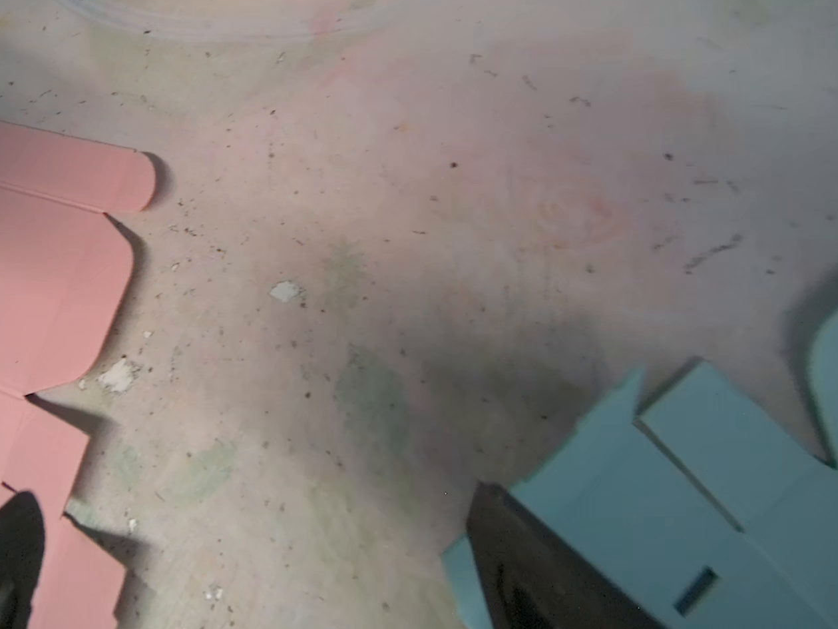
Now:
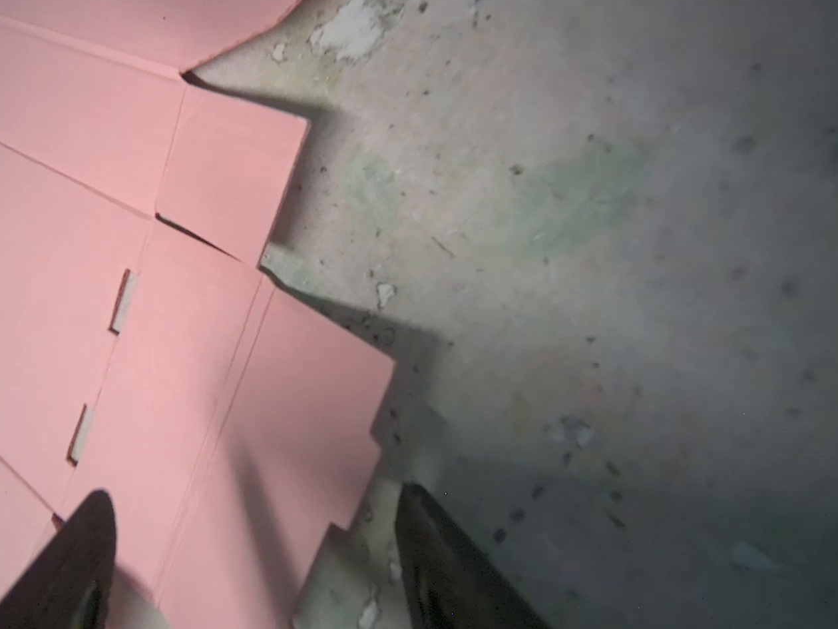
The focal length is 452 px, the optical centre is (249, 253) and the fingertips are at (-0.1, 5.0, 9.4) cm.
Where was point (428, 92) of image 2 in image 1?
[152, 413]
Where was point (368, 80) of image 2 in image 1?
[125, 404]
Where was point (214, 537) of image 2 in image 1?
out of view
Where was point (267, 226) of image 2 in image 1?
[69, 487]
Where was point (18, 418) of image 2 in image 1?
out of view
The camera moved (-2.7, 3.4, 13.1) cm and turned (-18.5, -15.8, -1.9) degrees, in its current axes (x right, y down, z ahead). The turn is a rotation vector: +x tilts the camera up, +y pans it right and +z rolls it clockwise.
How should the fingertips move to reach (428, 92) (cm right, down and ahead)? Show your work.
Match in image 1: (152, 413)
Lens distortion: small, but non-square pixels can throw off triangulation
Estimated depth: about 10.7 cm
Right of the camera: about 4.3 cm
Down from the camera: about -3.6 cm
From the fingertips = (right, down, depth) - fingertips = (4.3, -3.6, 10.7) - (-0.1, 5.0, 9.4) = (4.4, -8.6, 1.3) cm
Would the fingertips close on that exact spot? no
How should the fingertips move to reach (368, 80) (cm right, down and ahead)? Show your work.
Match in image 1: (125, 404)
Lens distortion: small, but non-square pixels can throw off triangulation
Estimated depth: about 11.4 cm
Right of the camera: about 3.0 cm
Down from the camera: about -4.1 cm
From the fingertips = (right, down, depth) - fingertips = (3.0, -4.1, 11.4) - (-0.1, 5.0, 9.4) = (3.1, -9.1, 2.0) cm
Would the fingertips close on that exact spot? no
